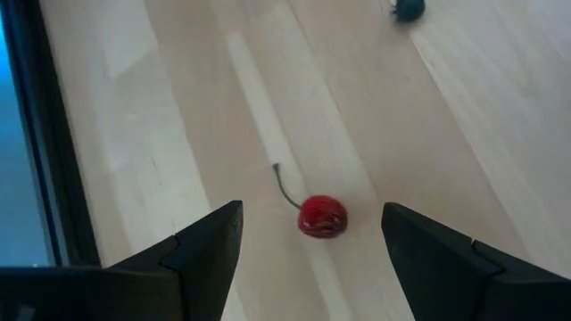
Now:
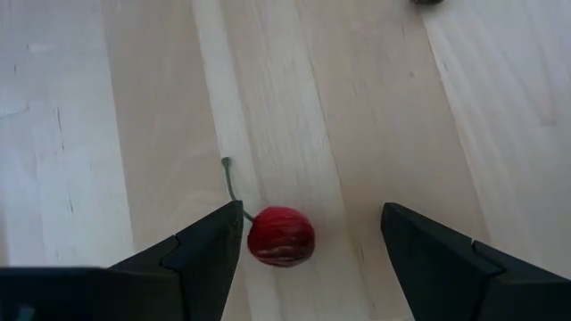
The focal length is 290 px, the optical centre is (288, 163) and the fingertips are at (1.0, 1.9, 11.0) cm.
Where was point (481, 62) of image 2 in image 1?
[462, 57]
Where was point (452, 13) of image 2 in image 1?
[431, 24]
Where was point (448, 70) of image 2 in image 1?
[435, 67]
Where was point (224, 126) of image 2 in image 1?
[269, 142]
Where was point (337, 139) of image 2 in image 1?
[358, 139]
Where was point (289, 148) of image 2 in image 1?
[322, 150]
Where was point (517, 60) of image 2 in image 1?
[492, 49]
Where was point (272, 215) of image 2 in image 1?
[314, 201]
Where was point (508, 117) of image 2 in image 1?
[494, 95]
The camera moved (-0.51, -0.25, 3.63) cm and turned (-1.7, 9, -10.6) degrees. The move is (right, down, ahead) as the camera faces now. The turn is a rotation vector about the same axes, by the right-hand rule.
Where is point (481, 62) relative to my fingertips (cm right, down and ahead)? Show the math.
Match in image 1: (462, 57)
Lens distortion: small
With the camera's turn undone = (462, 57) rotated by (1.7, -9, 10.6) degrees = (422, 84)
Shift in x = 422 - 481 = -59 px
Pixels from centre = 422 - 288 = 134 px
Depth = (focal length * move right - pixels from centre * move ahead) / shift = (290 * (-0.51) - 134 * 3.63) / (-59) = (-147.9 - 486.42) / (-59) = -634.32 / (-59) = 10.8 cm
Right of the camera = (x - centre x) * depth / focal length = (481 - 288) * 10.8 / 290 = 7.2 cm
Down from the camera = (y - centre y) * depth / focal length = (62 - 163) * 10.8 / 290 = -3.8 cm
Offset = (right, down, depth) - fingertips = (7.2, -3.8, 10.8) - (1.0, 1.9, 11.0) = (6.2, -5.7, -0.2) cm
Between the fingers? no
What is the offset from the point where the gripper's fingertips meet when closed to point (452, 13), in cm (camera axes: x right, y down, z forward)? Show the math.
Match in image 1: (431, 24)
Lens distortion: small
With the camera's turn undone = (431, 24) rotated by (1.7, -9, 10.6) degrees = (402, 46)
Shift in x = 402 - 452 = -50 px
Pixels from centre = 402 - 288 = 114 px
Depth = (focal length * move right - pixels from centre * move ahead) / shift = (290 * (-0.51) - 114 * 3.63) / (-50) = (-147.9 - 413.82) / (-50) = -561.72 / (-50) = 11.2 cm
Right of the camera: about 6.5 cm
Down from the camera: about -5.9 cm
Offset = (right, down, depth) - fingertips = (6.5, -5.9, 11.2) - (1.0, 1.9, 11.0) = (5.5, -7.8, 0.2) cm
Between the fingers? no
